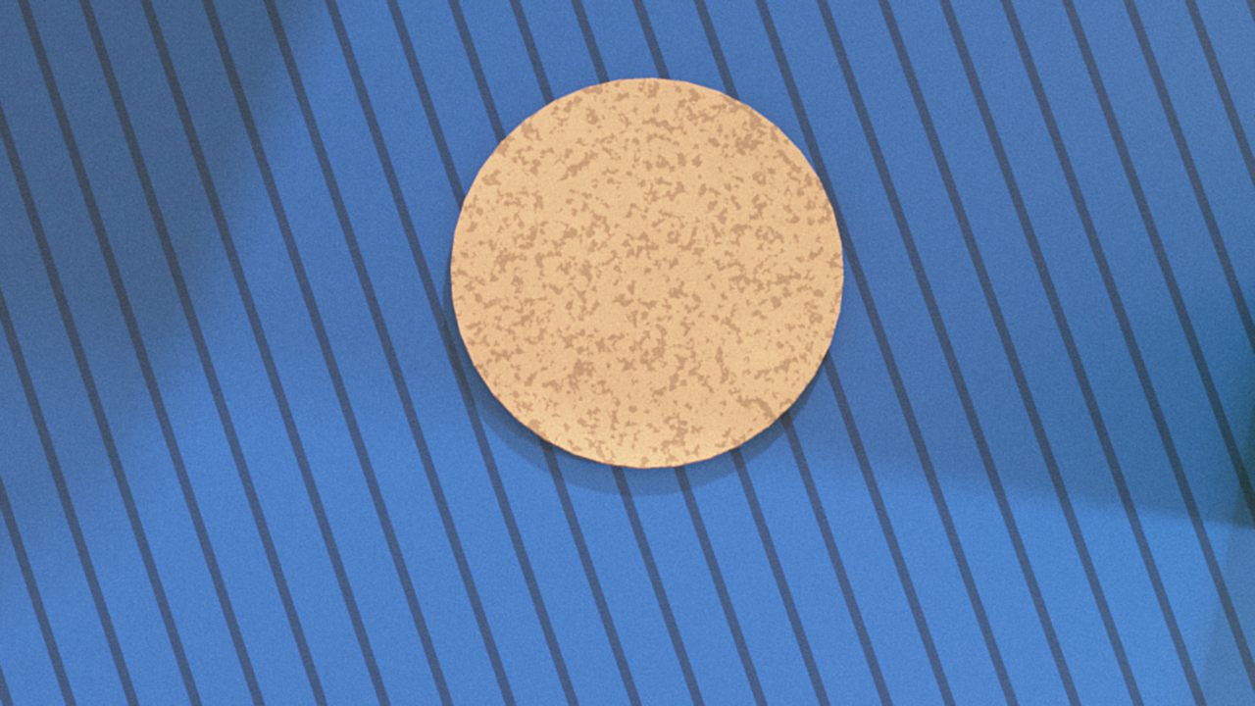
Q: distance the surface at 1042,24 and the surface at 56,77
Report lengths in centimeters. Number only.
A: 22.3
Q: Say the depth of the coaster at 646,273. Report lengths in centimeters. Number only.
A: 79.4
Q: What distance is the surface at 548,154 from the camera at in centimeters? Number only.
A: 79.7
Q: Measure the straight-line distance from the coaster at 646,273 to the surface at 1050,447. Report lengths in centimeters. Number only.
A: 9.8
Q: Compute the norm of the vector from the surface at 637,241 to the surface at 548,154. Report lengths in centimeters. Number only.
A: 2.8
